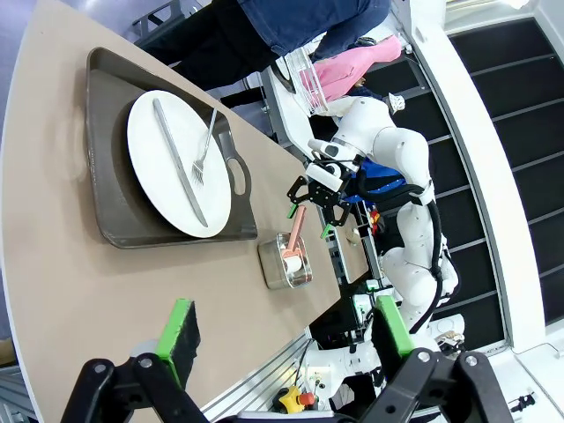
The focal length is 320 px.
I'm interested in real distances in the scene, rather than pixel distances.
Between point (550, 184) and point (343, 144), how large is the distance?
485.3 centimetres

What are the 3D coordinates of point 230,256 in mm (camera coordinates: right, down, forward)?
(-94, 75, 587)

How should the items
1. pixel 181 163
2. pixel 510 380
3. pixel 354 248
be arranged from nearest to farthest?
pixel 181 163 < pixel 354 248 < pixel 510 380

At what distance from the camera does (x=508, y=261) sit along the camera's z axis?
12.557 ft

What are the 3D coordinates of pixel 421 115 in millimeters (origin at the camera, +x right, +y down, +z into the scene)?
(2289, -1651, 4708)

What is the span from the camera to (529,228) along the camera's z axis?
3704mm

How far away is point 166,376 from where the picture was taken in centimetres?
9.9

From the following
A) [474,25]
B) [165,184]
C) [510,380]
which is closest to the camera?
[165,184]

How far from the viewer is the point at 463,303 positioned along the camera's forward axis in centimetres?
428.6

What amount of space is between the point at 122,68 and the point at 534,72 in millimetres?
5753

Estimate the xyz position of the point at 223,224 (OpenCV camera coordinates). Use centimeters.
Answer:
(-10.1, 1.4, 55.2)

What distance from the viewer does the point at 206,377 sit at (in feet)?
1.357

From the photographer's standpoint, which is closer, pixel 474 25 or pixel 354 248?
pixel 354 248

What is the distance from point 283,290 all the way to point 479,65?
520.1 cm

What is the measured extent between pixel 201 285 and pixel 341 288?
173.7 cm

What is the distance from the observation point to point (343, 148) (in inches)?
26.60

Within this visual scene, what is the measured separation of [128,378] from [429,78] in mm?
5601

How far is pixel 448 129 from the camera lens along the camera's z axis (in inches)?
177.39

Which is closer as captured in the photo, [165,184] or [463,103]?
[165,184]

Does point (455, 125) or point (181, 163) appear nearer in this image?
point (181, 163)

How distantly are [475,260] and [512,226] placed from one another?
809 millimetres

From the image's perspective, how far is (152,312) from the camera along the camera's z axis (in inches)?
14.51

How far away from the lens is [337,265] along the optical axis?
218.3 cm
